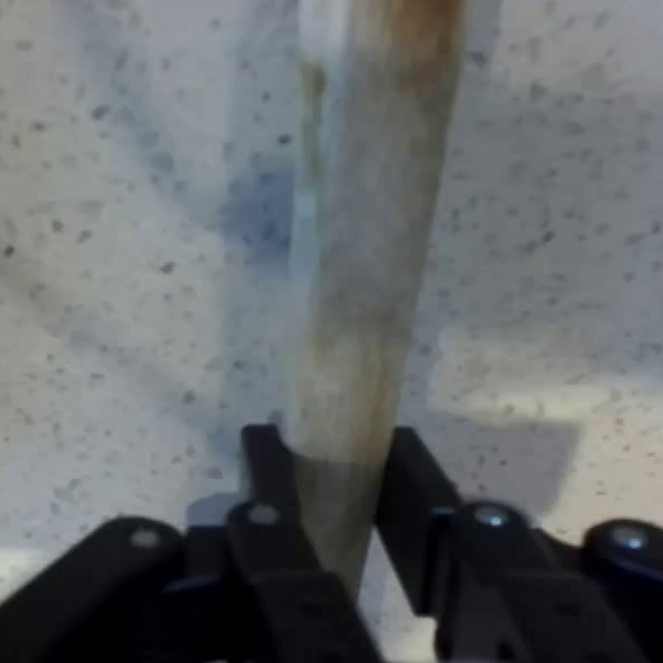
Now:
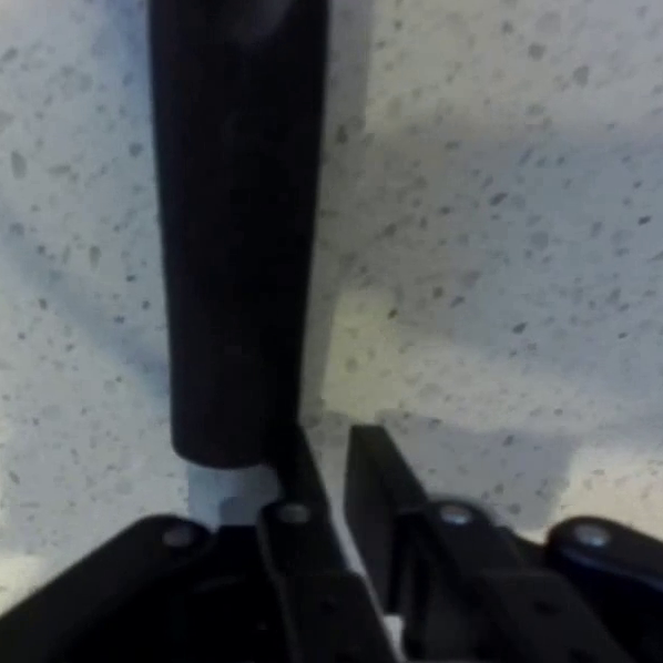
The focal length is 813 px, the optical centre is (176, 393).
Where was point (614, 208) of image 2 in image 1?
[243, 125]
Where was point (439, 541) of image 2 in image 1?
on the gripper
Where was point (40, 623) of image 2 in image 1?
on the gripper
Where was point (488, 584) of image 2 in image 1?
on the gripper
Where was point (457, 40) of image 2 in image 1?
out of view
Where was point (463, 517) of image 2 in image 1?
on the gripper
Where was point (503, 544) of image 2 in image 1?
on the gripper
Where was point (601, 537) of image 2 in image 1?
on the gripper
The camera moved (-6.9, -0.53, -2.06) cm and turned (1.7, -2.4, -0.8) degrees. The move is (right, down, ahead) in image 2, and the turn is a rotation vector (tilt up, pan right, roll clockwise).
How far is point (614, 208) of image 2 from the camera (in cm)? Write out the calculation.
Same point in image 1: (243, 125)
Lens distortion: small
Without the rotation = (243, 125) rotated by (-1.7, 2.4, 0.8) degrees = (280, 152)
Disparity in x = 280 - 614 = -334 px
Pixels from centre = 280 - 176 = 104 px
Depth = (focal length × move right - pixels from centre × move ahead) / disparity = (813 × (-6.9) - 104 × (-2.06)) / (-334) = (-5609.7 - (-214.24)) / (-334) = -5395.46 / (-334) = 16.2 cm
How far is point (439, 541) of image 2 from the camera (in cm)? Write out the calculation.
Same point in image 1: it moves with the camera, so can't triangulate
Depth ≈ 12.0 cm
